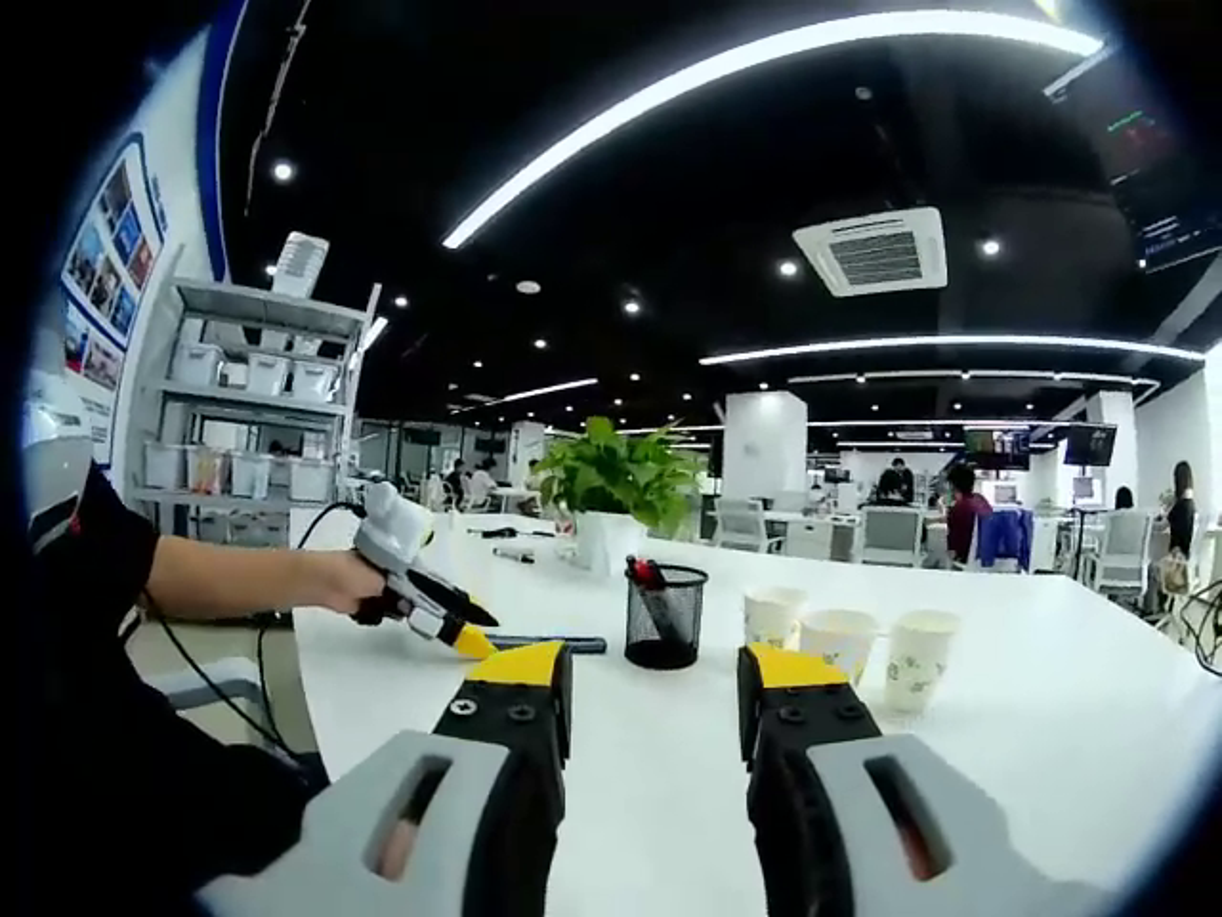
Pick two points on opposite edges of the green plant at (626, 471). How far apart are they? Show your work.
Real size ≈ 32.6 cm
Opposite edges: (548, 454), (691, 485)
Size in pixels = √((691 − 548)² + (485 − 454)²) = 146 px
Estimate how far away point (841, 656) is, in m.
0.26
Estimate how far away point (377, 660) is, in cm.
29.6
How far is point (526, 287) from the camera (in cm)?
336.7
